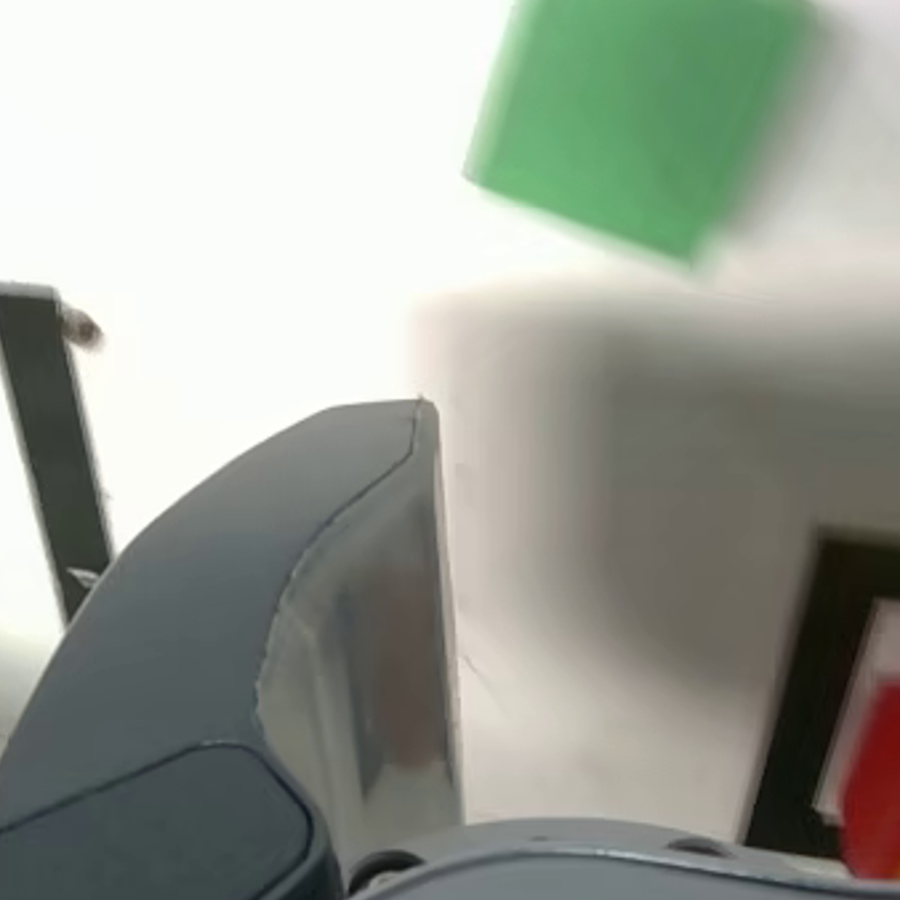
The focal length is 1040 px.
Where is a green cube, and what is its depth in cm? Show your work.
Pixel: (643, 67)
Endpoints: (510, 39), (766, 132)
Apparent size = sqrt((766 - 510)^2 + (132 - 39)^2) = 272 px
Actual size ≈ 4.1 cm
Distance from the camera = focal length * actual size / apparent size = 1040 * 4.1 / 272 = 15.7 cm
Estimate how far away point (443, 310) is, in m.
0.22
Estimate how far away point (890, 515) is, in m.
0.22
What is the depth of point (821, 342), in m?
0.21
